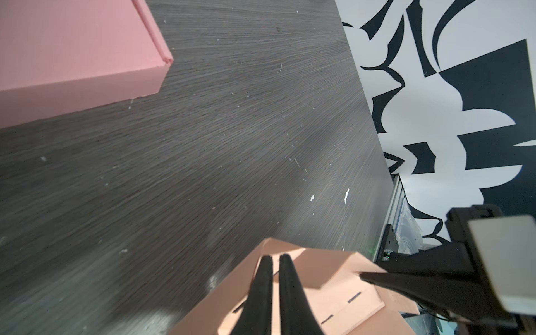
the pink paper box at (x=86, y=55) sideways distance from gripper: 10.0cm left
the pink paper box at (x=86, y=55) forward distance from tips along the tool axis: 5.3cm
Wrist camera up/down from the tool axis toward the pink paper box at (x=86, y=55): up
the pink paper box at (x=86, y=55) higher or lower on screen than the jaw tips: higher
